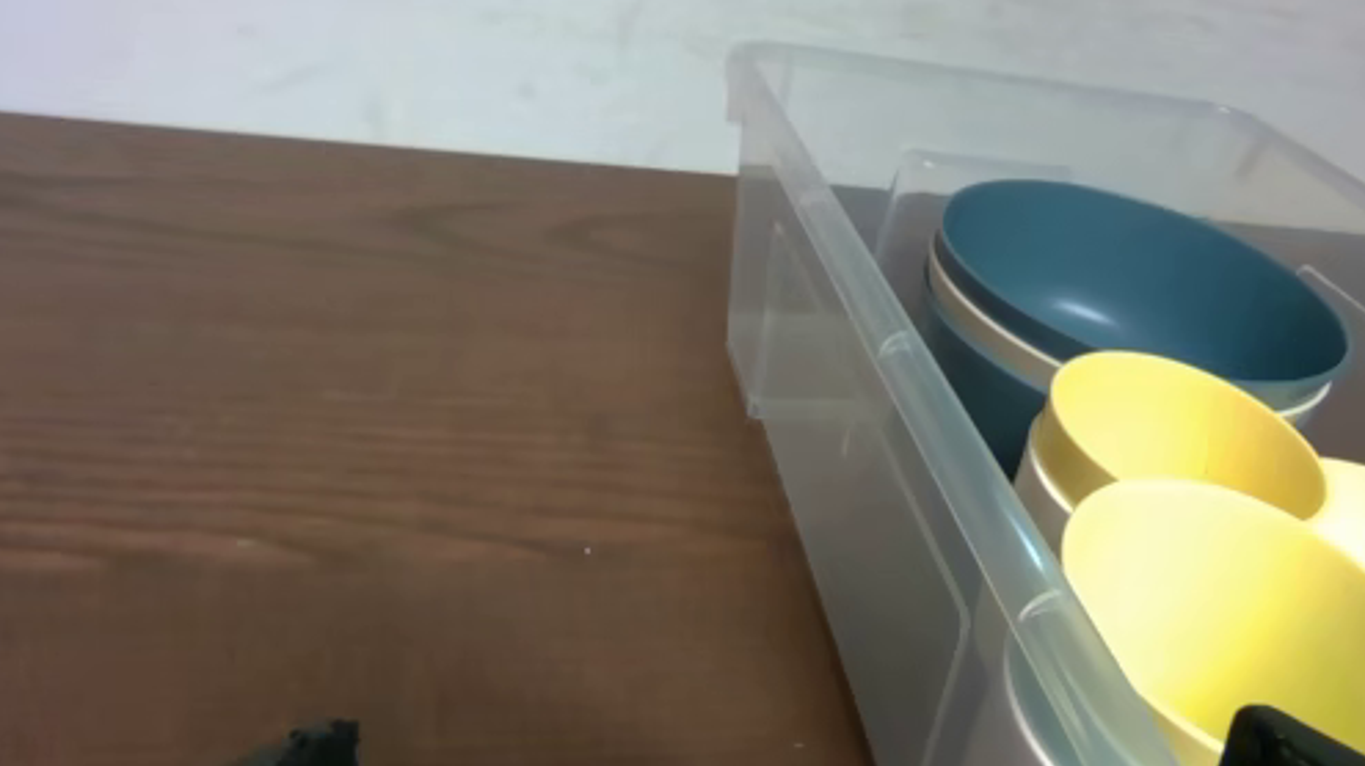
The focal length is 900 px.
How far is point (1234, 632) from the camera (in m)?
0.197
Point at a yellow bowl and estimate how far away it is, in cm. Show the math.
Location: (1143, 417)
Edges: (1038, 424), (1302, 440)
Size in pixels = sqrt((1302 - 1038)**2 + (440 - 424)**2) = 264 px
Actual size ~ 7.6 cm
Distance = focal length * actual size / size in pixels = 900 * 7.6 / 264 = 25.9 cm
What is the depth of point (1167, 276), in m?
0.410
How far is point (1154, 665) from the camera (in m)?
0.205
